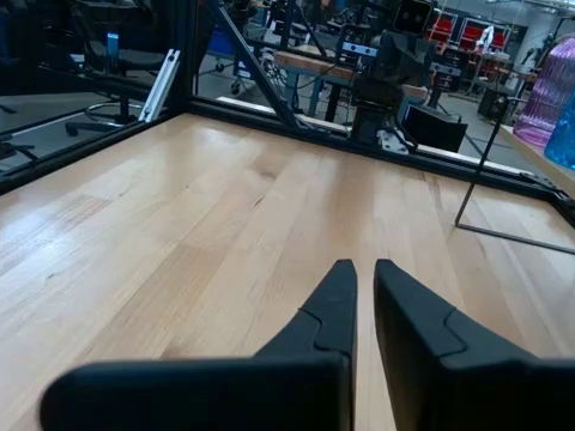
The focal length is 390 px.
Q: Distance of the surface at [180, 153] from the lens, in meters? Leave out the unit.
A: 0.582
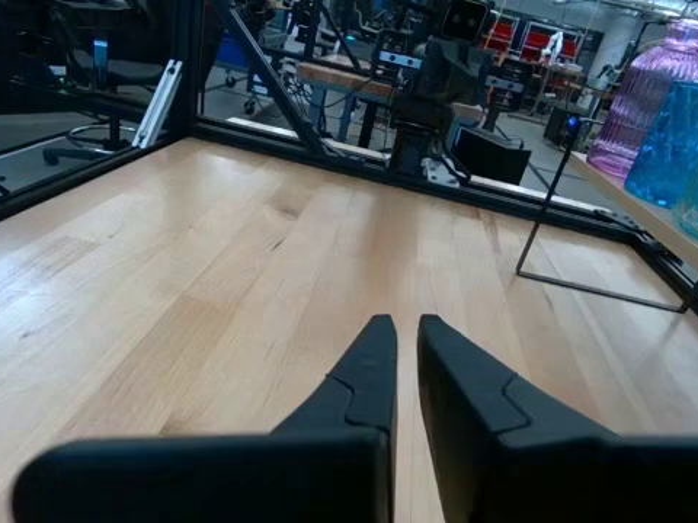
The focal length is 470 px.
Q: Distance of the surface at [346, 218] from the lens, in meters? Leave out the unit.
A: 0.584
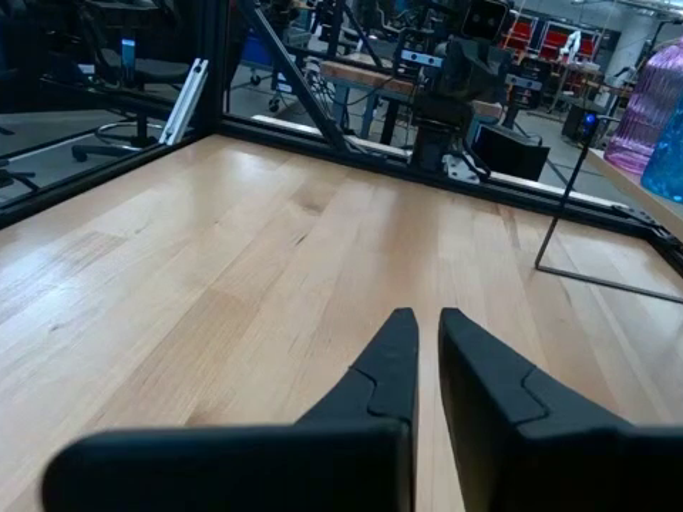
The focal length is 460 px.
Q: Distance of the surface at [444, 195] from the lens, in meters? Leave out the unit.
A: 0.699
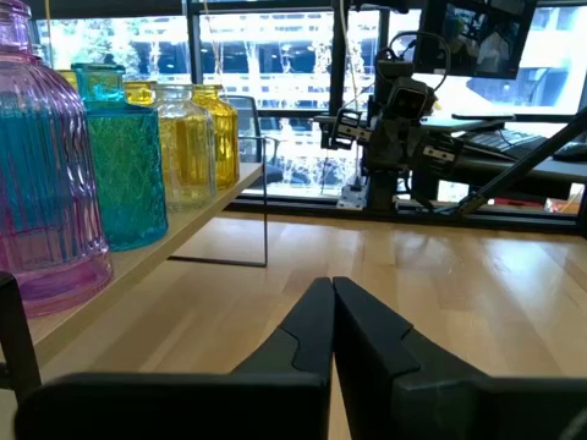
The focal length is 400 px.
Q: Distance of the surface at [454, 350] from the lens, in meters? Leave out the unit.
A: 0.382
